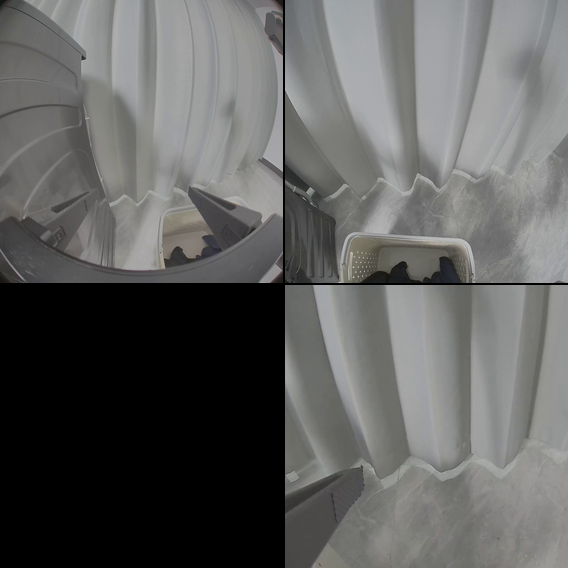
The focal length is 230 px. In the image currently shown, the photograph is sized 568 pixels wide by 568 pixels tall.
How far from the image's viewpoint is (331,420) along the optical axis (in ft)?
2.323

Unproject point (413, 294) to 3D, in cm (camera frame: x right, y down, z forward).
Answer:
(-3.5, -27.7, 44.2)

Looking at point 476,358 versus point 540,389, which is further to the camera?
point 540,389

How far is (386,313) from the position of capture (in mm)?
522

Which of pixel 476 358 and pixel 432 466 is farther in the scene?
pixel 432 466

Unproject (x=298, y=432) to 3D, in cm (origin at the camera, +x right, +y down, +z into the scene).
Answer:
(-45.4, 4.1, 80.4)

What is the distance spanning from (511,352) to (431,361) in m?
0.198

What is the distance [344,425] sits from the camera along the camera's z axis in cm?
75.6

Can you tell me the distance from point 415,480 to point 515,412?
0.401 meters

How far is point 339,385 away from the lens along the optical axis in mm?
649

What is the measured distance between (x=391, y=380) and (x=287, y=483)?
580 mm

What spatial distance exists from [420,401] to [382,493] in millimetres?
349

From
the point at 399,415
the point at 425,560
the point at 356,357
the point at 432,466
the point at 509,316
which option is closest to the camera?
the point at 509,316

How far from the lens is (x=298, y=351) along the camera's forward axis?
53.7cm

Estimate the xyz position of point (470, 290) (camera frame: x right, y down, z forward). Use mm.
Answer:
(98, -317, 471)

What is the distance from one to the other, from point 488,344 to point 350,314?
33.9 centimetres

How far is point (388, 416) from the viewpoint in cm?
69.2

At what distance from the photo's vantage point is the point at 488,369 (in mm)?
579

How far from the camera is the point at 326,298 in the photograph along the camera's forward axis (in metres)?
0.443

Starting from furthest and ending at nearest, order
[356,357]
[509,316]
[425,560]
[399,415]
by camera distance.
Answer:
1. [399,415]
2. [425,560]
3. [356,357]
4. [509,316]

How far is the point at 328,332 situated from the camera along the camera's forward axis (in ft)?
1.722

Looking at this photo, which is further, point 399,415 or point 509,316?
point 399,415

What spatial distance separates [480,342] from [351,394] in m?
0.357
